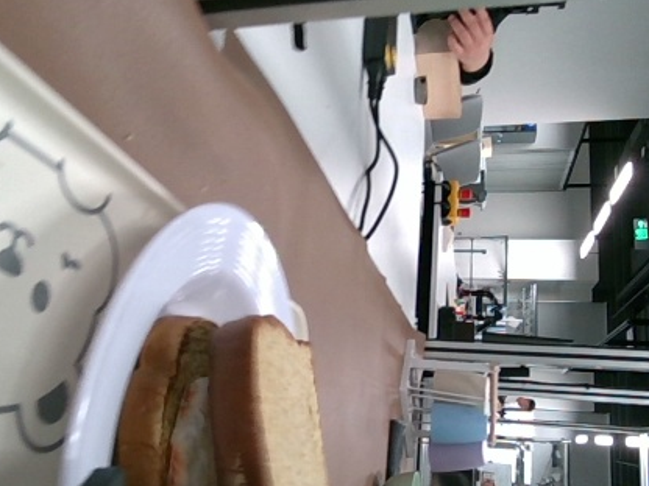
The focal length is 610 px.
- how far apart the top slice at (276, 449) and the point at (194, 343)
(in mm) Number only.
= 60
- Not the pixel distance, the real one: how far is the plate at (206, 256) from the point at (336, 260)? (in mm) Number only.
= 372
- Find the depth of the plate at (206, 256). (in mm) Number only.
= 262
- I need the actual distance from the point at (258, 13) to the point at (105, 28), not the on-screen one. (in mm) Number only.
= 81
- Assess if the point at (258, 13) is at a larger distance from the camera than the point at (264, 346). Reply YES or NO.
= YES.
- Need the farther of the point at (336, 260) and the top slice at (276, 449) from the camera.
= point at (336, 260)
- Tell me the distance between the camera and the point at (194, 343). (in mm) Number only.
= 248
